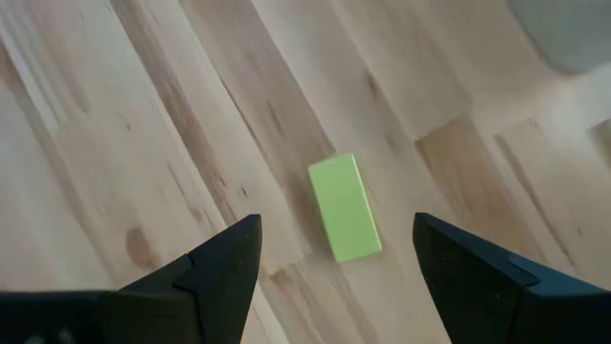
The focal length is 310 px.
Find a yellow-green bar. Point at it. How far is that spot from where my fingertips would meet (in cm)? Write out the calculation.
Where the fingertips would meet: at (341, 225), depth ≈ 10.9 cm
Yellow-green bar: at (344, 209), depth ≈ 18.6 cm
Forward = object depth − fingertip depth = 18.6 − 10.9 = 7.7 cm
Right of the fingertips ≈ 0.9 cm
Down from the fingertips ≈ 0.4 cm
Distance = √(forward² + right² + down²) = √(7.7² + 0.9² + 0.4²) = 7.8 cm
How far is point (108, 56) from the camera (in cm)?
22.2
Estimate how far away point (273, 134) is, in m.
0.207
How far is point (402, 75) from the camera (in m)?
0.197
